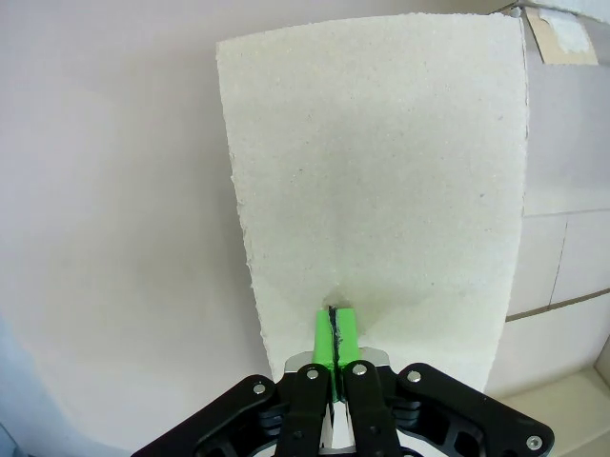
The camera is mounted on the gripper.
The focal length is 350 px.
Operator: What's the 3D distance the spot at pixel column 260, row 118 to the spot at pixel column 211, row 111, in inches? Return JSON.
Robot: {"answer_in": 4.3}
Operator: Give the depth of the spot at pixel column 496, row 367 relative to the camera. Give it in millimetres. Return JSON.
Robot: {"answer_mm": 288}
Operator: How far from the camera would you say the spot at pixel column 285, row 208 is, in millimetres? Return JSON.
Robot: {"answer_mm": 130}
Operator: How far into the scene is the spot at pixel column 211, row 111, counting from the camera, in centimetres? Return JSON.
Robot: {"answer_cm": 21.1}
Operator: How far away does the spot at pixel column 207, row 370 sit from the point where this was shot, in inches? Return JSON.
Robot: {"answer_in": 11.8}
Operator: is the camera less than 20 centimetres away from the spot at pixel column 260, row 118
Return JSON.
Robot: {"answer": true}
